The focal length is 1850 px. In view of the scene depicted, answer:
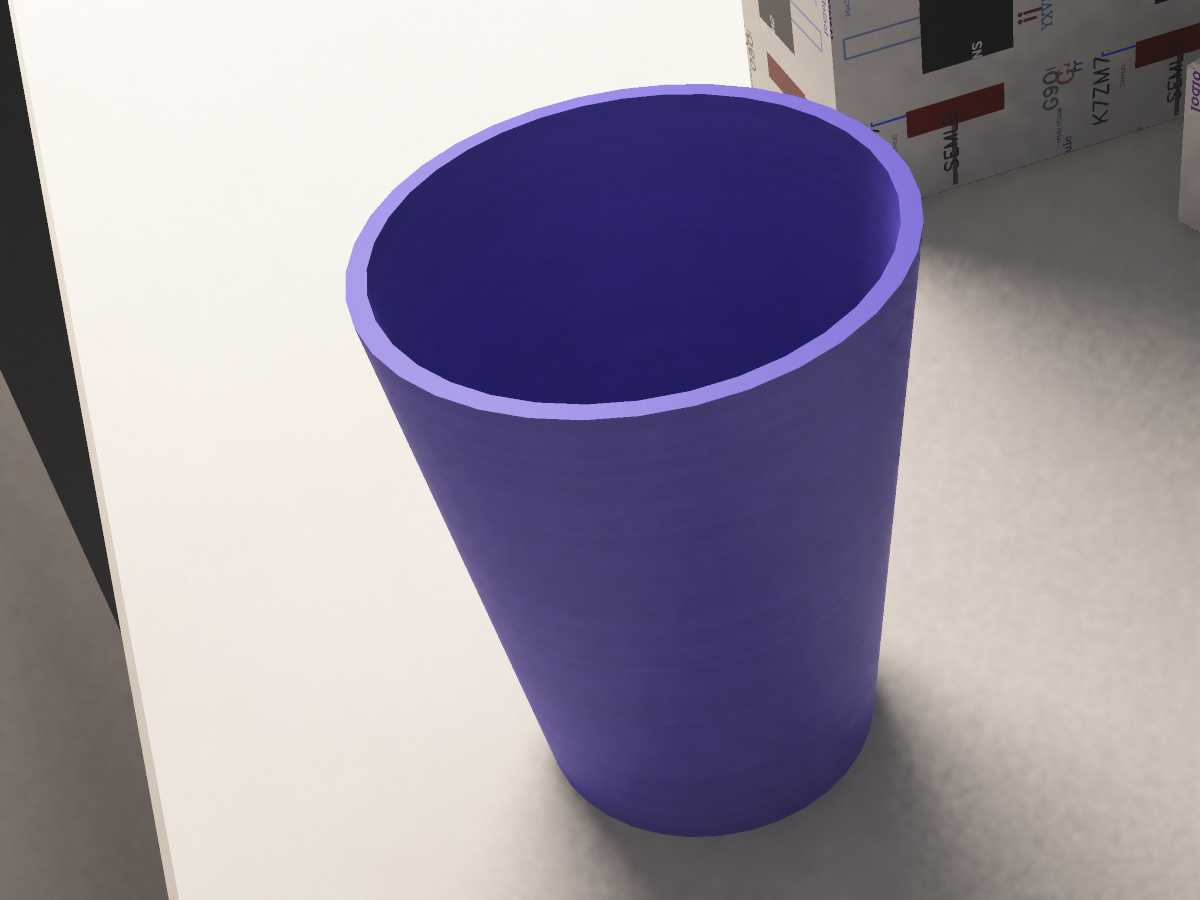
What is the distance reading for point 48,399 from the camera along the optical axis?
177.6 cm

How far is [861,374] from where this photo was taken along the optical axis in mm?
238

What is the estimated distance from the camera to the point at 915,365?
1.242 feet

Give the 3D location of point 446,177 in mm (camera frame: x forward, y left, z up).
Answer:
(277, 23, 41)

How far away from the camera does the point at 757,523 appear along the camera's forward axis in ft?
0.797

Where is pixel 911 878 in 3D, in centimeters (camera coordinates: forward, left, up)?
(28.4, -4.8, -6.6)

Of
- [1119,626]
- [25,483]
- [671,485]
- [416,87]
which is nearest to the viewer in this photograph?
[671,485]

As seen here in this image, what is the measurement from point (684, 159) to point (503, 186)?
1.12 inches

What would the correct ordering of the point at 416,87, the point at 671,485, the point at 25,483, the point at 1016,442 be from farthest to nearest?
the point at 25,483
the point at 416,87
the point at 1016,442
the point at 671,485

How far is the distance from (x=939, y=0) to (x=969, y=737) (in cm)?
16.9

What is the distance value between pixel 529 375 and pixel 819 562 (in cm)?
6.7

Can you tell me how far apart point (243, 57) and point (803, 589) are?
329 millimetres

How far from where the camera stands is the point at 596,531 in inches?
9.50

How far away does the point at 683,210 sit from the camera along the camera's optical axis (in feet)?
0.960

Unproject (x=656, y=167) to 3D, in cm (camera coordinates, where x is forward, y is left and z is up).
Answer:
(28.9, -0.9, 4.4)

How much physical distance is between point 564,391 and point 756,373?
83 millimetres

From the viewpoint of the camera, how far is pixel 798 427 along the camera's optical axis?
0.234 meters

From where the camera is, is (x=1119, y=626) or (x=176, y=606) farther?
(x=176, y=606)

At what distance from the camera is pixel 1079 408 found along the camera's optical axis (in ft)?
1.184

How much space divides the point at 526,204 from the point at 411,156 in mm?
192

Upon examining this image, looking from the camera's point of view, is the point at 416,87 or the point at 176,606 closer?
the point at 176,606

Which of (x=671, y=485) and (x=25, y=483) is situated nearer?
(x=671, y=485)

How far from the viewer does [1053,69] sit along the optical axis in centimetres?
41.3
